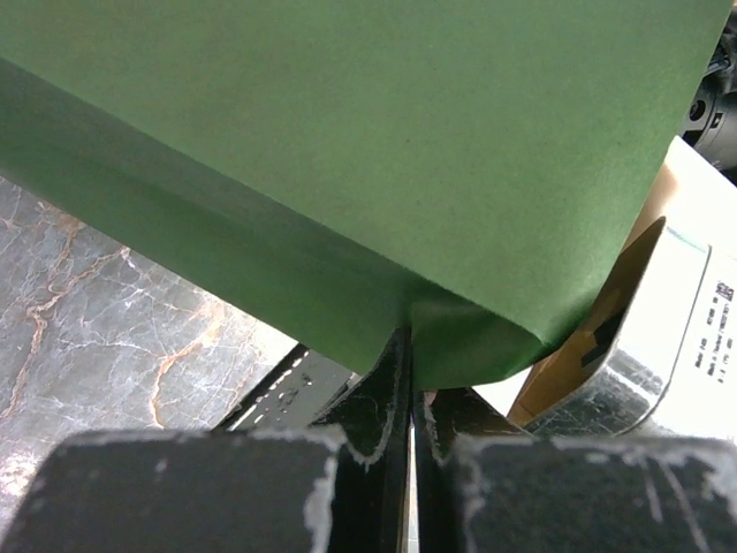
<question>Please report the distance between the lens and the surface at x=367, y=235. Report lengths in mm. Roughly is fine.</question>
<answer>Somewhere near 90 mm.</answer>
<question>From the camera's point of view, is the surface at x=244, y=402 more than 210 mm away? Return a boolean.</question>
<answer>True</answer>
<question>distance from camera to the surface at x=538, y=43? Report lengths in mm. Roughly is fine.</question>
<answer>It's about 90 mm away.</answer>
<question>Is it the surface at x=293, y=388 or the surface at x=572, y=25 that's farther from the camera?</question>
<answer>The surface at x=293, y=388 is further away.</answer>
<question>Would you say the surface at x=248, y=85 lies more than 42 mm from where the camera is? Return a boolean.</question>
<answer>True</answer>
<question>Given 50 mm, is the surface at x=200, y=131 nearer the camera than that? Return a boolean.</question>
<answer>False</answer>
